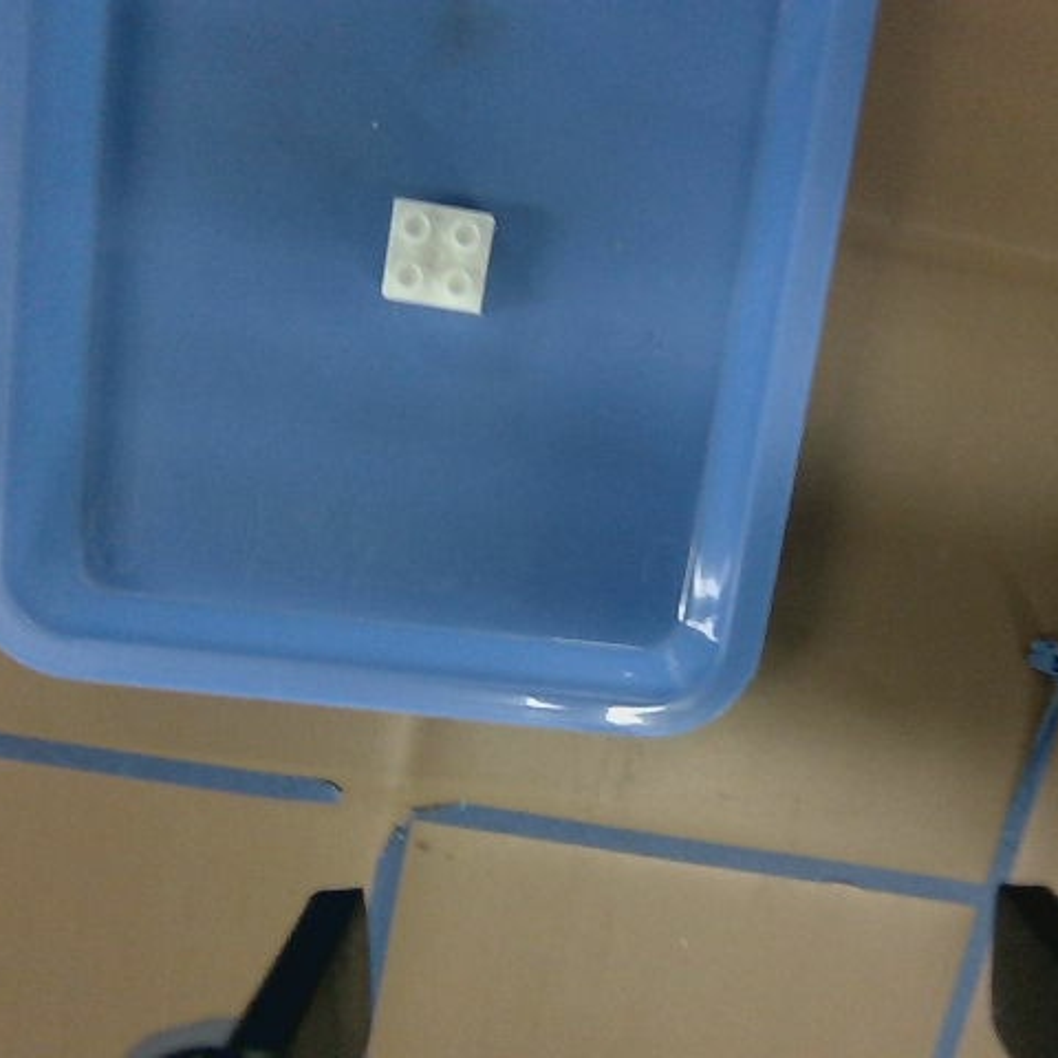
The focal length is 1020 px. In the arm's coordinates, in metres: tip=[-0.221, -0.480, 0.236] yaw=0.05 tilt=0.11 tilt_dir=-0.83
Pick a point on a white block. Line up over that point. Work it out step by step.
White block: pixel (439, 243)
Where the gripper would land: (594, 564)
Gap right in the picture ≈ -0.053 m
Gap up in the picture ≈ 0.119 m
Picture right, in the arm's axes = (cos(yaw), sin(yaw)) = (cos(0.05), sin(0.05)) = (0.999, 0.050)
Picture up, in the arm's axes = (-sin(yaw), cos(yaw)) = (-0.050, 0.999)
Move = gap right · picture right + gap up · picture up = -0.053 · (0.999, 0.050) + 0.119 · (-0.050, 0.999) = (-0.059, 0.116) m
Target = tip + move = (-0.221, -0.480) + (-0.059, 0.116) = (-0.280, -0.364) m
Distance to move = √((-0.059)² + 0.116²) = 0.130 m
Lined up before the move (within 0.02 m)? 0.130 ≥ 0.02, so no
